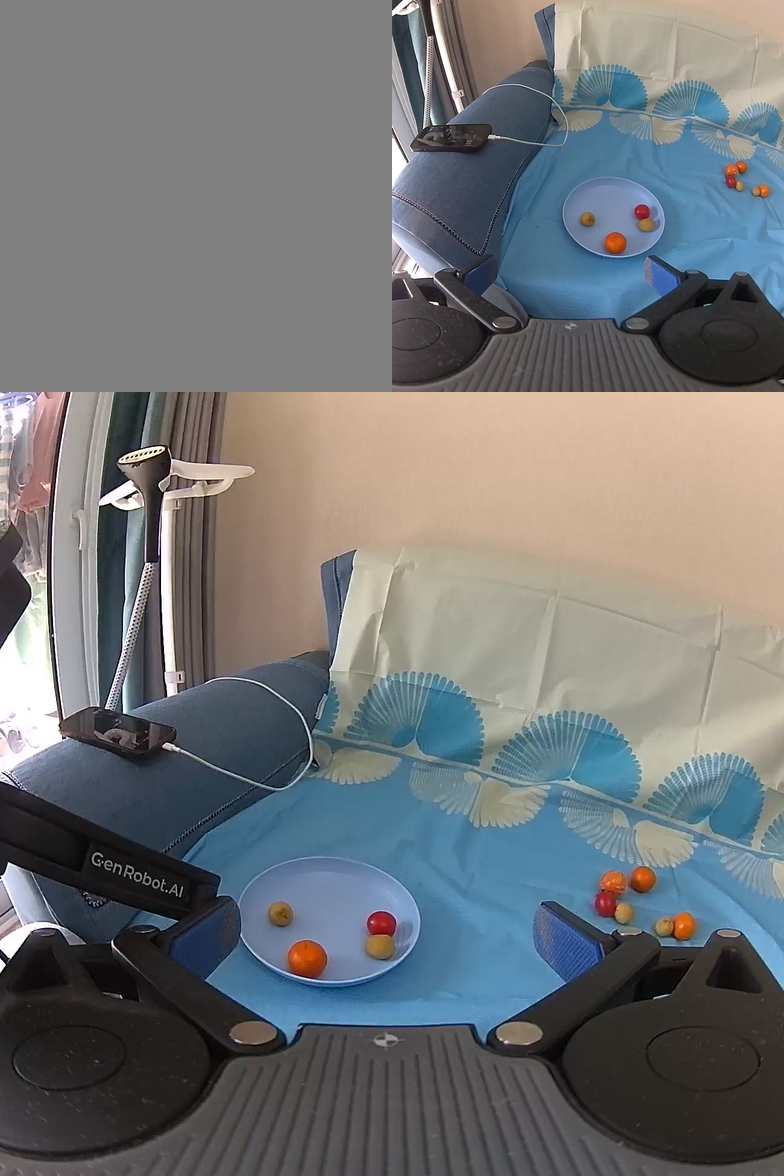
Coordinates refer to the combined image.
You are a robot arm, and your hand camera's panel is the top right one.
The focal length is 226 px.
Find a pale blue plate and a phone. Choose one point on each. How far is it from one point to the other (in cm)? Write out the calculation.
Pale blue plate: at (597, 194), depth ~ 47.4 cm
Phone: at (451, 142), depth ~ 35.4 cm
Offset across the image ~ 28.4 cm
Depth offset = 47.4 - 35.4 = 12.0 cm
Straight-line distance = sqrt(offset across the image**2 + depth offset**2) = sqrt(28.4**2 + 12.0**2) = 30.8 cm
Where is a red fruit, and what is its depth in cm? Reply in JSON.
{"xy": [641, 211], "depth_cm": 42.4}
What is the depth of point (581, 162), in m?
0.560
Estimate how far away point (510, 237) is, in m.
0.419
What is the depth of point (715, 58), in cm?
51.8
